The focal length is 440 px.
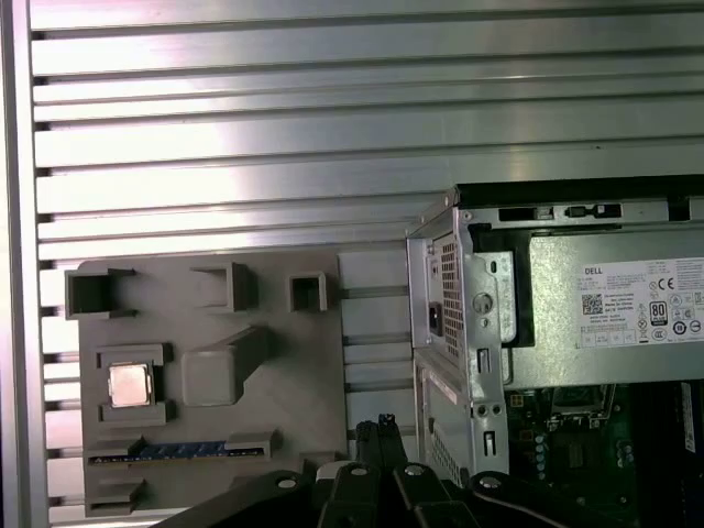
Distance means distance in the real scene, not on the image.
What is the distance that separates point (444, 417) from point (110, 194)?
0.324m

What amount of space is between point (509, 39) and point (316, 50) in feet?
0.566

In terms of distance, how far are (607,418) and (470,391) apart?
226 millimetres

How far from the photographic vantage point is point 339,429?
0.362 meters

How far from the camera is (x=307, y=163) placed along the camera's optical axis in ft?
1.229

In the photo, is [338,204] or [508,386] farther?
[338,204]

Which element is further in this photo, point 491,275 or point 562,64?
point 562,64

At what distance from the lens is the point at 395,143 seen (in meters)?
0.377

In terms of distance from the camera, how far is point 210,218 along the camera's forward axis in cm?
37.1

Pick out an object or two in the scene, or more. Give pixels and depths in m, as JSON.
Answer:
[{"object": "cpu", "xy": [131, 386], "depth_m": 0.345}]

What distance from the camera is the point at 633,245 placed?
21.7cm

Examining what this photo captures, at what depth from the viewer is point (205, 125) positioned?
37.4 cm

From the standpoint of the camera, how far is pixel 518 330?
204 mm

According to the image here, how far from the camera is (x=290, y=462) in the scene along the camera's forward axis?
359 millimetres

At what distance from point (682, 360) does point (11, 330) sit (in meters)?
0.478

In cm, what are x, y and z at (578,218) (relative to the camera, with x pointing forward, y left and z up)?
(20.8, -10.9, 2.5)

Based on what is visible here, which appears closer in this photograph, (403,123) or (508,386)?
(508,386)

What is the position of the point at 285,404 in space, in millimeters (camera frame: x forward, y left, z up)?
(362, 56, -112)
